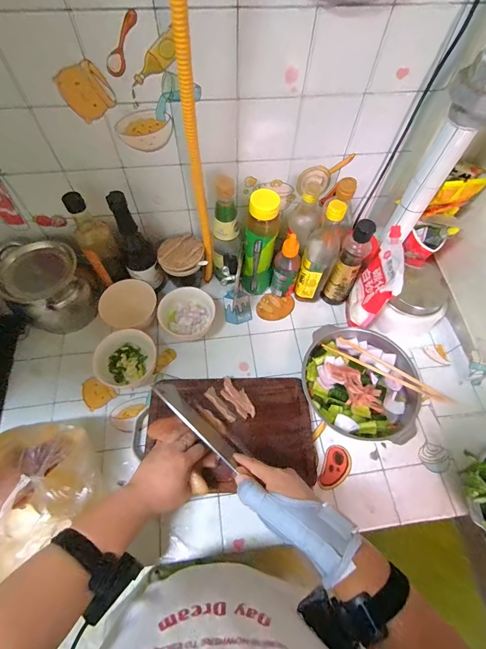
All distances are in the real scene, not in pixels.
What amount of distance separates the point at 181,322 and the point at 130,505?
34.7 cm

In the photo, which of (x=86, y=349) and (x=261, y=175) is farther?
(x=86, y=349)

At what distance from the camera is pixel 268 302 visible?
716mm

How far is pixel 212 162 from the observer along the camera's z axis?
53.9 cm

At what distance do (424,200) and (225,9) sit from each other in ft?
1.396

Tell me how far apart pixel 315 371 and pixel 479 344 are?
1.059ft

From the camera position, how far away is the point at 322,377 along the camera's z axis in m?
0.618

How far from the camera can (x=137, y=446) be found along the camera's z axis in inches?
21.86

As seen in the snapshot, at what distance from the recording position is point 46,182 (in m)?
0.545

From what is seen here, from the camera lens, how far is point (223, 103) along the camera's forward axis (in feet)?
1.515

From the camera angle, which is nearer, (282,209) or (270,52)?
(270,52)

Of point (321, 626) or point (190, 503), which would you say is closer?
point (321, 626)

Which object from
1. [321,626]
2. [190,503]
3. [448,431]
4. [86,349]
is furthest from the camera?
[86,349]

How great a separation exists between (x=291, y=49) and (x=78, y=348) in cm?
63.6

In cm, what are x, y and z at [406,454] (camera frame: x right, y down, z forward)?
(30.2, 23.8, 56.9)

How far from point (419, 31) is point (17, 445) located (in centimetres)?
80.7

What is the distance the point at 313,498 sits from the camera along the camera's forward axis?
392 mm

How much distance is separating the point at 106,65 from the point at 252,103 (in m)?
0.206

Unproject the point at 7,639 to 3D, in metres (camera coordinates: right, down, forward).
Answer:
(-0.210, 0.281, 0.276)

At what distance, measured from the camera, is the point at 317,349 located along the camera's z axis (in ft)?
2.112

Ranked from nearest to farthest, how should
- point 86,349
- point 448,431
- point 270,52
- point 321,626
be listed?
1. point 321,626
2. point 270,52
3. point 448,431
4. point 86,349

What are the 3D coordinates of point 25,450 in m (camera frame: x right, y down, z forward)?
(-0.316, 0.183, 0.450)

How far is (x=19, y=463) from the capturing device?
0.441 meters
